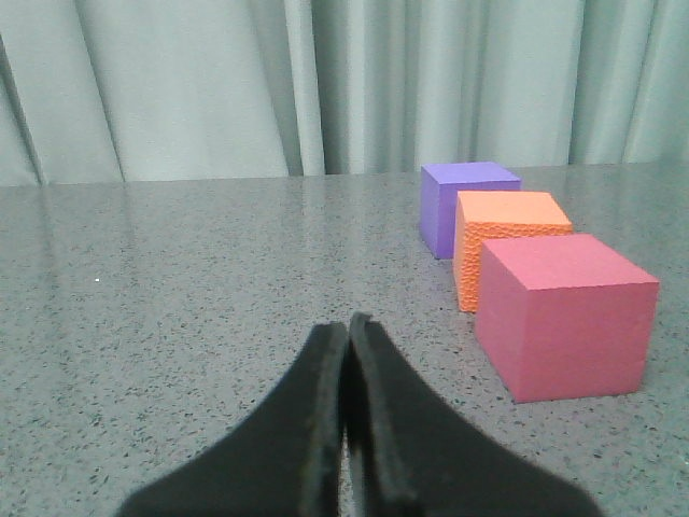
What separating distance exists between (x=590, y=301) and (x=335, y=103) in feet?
1.56

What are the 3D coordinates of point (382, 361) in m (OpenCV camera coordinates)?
(0.006, 0.022, 0.092)

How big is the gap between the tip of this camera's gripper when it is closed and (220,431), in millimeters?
143

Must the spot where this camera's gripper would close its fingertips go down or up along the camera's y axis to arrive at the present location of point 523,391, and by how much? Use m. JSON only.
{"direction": "down", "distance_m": 0.039}

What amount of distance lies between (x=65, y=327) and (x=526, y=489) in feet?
1.08

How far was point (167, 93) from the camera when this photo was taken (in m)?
0.61

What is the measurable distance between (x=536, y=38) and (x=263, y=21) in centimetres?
30.8

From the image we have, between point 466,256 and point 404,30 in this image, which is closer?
point 466,256

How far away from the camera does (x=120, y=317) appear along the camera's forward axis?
33.5 centimetres

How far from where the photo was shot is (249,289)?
0.37 metres

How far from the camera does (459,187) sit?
1.274 feet

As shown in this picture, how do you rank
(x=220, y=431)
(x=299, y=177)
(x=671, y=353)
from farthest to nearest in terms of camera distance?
1. (x=299, y=177)
2. (x=671, y=353)
3. (x=220, y=431)

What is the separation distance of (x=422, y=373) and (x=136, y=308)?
19.1cm

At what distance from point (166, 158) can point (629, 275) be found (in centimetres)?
53.9

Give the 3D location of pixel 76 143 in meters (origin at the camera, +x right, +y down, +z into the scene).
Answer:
(-0.310, -0.107, 0.619)

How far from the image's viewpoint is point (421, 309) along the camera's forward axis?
0.33m

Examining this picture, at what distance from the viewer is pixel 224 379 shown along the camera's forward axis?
0.888ft

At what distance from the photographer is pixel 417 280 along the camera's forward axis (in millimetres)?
373

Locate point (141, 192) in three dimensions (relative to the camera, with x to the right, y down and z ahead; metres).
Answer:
(-0.230, -0.050, 0.602)

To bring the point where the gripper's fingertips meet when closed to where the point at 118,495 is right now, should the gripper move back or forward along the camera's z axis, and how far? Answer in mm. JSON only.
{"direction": "forward", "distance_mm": 89}

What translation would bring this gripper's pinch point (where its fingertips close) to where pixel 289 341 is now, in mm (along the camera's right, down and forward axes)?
(-32, 27, 186)

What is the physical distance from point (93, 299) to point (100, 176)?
1.066ft

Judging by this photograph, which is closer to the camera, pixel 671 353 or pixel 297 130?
pixel 671 353

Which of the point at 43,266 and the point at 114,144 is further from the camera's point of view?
the point at 114,144

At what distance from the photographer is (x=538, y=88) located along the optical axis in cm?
62.3

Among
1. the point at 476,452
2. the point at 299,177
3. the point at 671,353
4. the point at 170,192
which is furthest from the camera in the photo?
the point at 299,177

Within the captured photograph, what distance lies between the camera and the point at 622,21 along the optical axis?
59.1 cm
